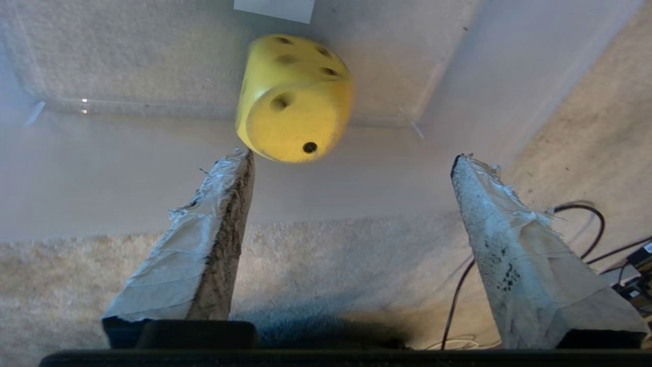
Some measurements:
Does the yellow die located at (294, 97) have a width larger than 1 in? Return a boolean.
True

distance camera the yellow die located at (294, 97)
About 5.6 in

